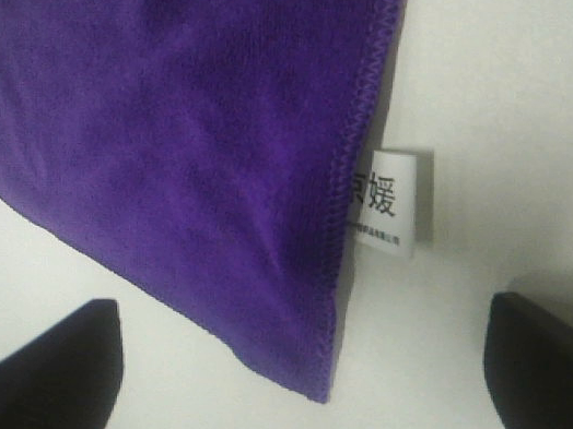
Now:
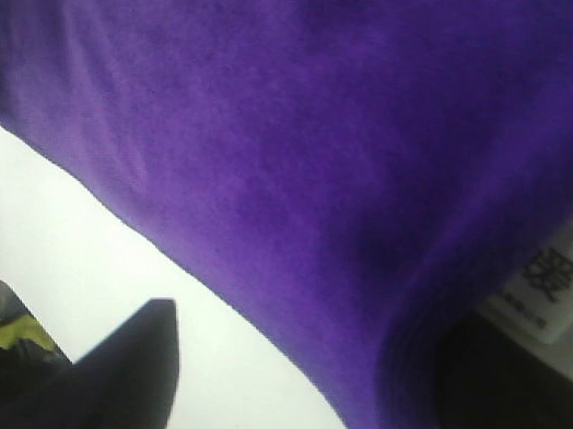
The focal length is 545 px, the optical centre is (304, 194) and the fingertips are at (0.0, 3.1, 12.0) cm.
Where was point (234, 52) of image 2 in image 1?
[104, 58]
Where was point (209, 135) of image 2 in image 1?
[87, 125]
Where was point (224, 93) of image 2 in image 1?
[97, 89]
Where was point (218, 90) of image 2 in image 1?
[93, 87]
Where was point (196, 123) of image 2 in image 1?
[79, 118]
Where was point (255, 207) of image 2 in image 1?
[122, 175]
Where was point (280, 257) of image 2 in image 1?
[143, 212]
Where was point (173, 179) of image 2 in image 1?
[65, 170]
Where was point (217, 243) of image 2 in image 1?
[98, 215]
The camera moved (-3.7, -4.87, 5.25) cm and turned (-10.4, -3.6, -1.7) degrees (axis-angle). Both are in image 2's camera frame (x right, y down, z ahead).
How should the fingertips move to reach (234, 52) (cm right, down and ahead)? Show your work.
In image 1: (104, 58)
Lens distortion: small
Corrected for the turn = (104, 58) rotated by (10.4, 3.6, 1.7) degrees = (136, -55)
Disparity in y = -55 − 52 = -107 px
Pixels from centre = -55 − 194 = -249 px
Depth = (focal length × move down − pixels from centre × move ahead) ÷ disparity = (545 × (-4.87) − (-249) × 5.25) ÷ (-107) = (-2654.15 − (-1307.25)) ÷ (-107) = -1346.9 ÷ (-107) = 12.6 cm
Right of the camera = (x − centre x) × depth ÷ focal length = (234 − 304) × 12.6 ÷ 545 = -1.6 cm
Down from the camera = (y − centre y) × depth ÷ focal length = (52 − 194) × 12.6 ÷ 545 = -3.3 cm
Offset = (right, down, depth) − fingertips = (-1.6, -3.3, 12.6) − (0.0, 3.1, 12.0) = (-1.6, -6.4, 0.6) cm
Between the fingers? no
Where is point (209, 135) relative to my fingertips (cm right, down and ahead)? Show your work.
In image 1: (87, 125)
Lens distortion: small
Corrected for the turn = (87, 125) rotated by (10.4, 3.6, 1.7) degrees = (121, 18)
Disparity in y = 18 − 135 = -117 px
Pixels from centre = 18 − 194 = -176 px
Depth = (focal length × move down − pixels from centre × move ahead) ÷ disparity = (545 × (-4.87) − (-176) × 5.25) ÷ (-117) = (-2654.15 − (-924)) ÷ (-117) = -1730.15 ÷ (-117) = 14.8 cm
Right of the camera = (x − centre x) × depth ÷ focal length = (209 − 304) × 14.8 ÷ 545 = -2.6 cm
Down from the camera = (y − centre y) × depth ÷ focal length = (135 − 194) × 14.8 ÷ 545 = -1.6 cm
Offset = (right, down, depth) − fingertips = (-2.6, -1.6, 14.8) − (0.0, 3.1, 12.0) = (-2.6, -4.7, 2.8) cm
Between the fingers? no
